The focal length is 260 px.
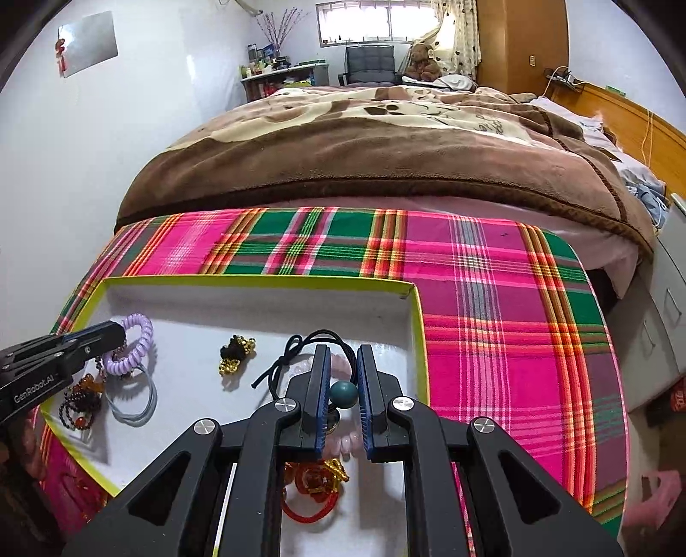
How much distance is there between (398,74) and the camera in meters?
1.745

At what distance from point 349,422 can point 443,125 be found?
0.798m

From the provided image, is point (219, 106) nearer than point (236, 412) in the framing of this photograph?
No

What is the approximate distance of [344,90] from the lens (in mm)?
1180

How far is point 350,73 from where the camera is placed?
1856 mm

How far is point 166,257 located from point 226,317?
0.137 metres

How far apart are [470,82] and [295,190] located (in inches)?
90.71

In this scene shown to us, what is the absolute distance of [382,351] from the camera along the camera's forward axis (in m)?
0.148

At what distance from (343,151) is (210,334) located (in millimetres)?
491

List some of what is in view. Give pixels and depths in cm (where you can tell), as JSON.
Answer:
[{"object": "white tray", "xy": [257, 285], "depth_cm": 15.7}, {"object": "black bead tie", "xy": [343, 394]}]

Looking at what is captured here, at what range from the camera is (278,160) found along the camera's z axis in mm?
536

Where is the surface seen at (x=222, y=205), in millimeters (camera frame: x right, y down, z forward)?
(-273, -190, 546)

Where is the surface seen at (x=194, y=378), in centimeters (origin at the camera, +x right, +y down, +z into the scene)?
(-9.5, 5.9, 14.4)

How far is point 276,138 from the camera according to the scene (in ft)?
1.884

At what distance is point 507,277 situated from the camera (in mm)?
174

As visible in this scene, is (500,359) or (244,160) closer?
(500,359)

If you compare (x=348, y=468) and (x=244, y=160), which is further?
(x=244, y=160)

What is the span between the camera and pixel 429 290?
17.5cm
